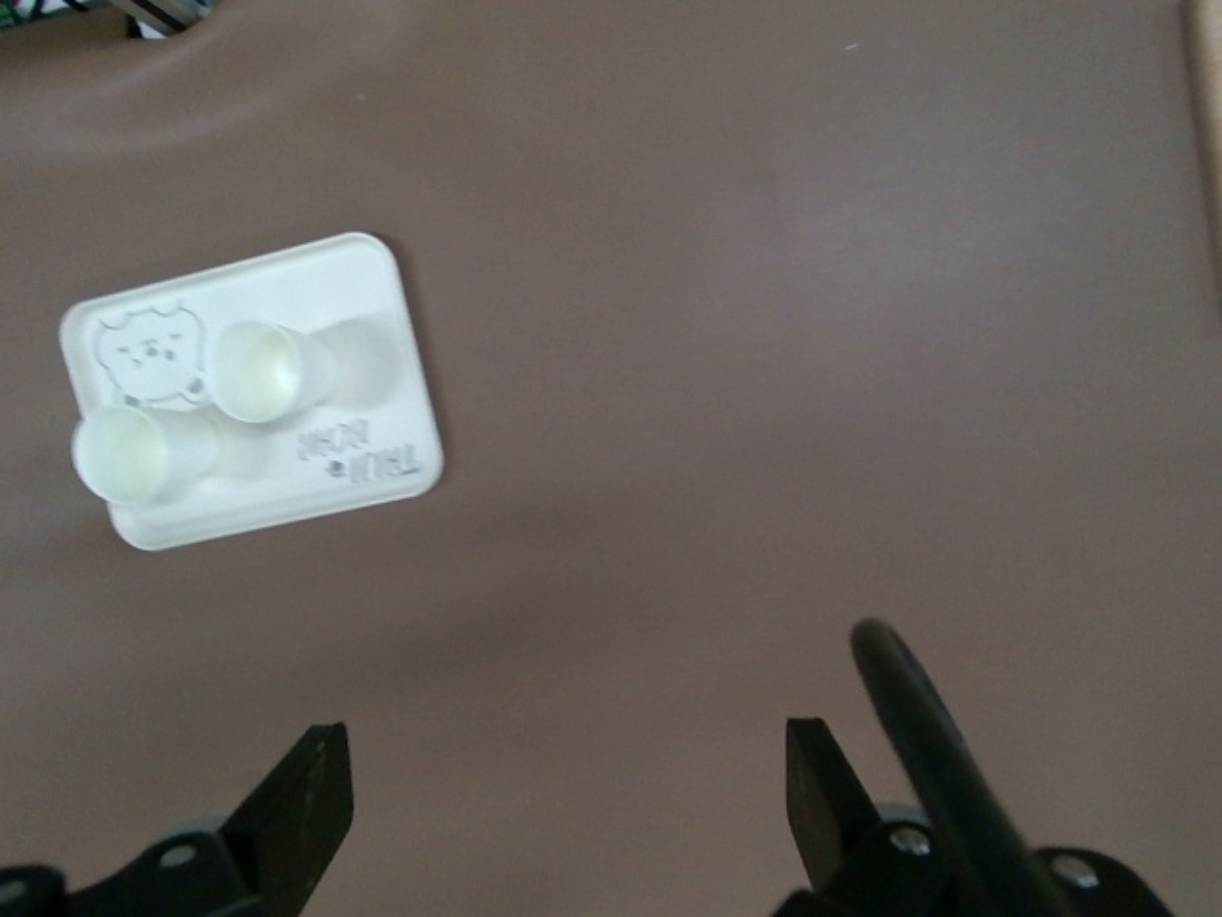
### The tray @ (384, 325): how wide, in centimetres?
26.1 cm or so.

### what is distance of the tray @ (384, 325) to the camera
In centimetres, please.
Around 60.9 cm.

